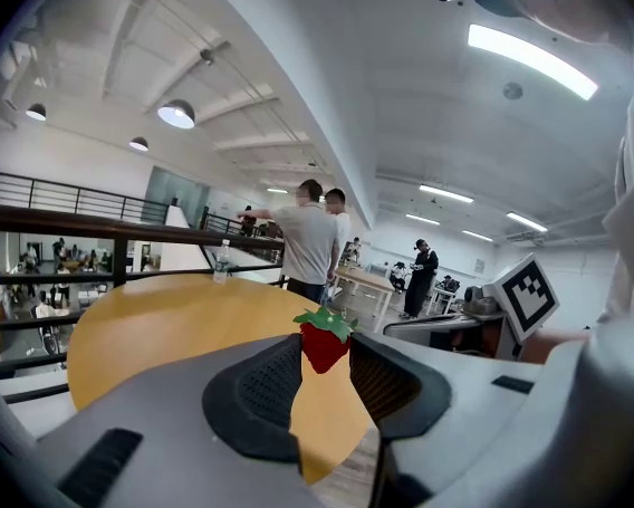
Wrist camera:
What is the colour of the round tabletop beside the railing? The round tabletop is yellow-orange.
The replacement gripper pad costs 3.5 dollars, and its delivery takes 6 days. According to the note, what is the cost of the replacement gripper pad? 3.5 dollars
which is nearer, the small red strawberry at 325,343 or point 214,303 small red strawberry at 325,343
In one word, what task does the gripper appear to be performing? Grasping
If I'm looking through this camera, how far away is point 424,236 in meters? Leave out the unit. 5.59
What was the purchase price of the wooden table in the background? The photo does not show the price of the table, so I cannot tell.
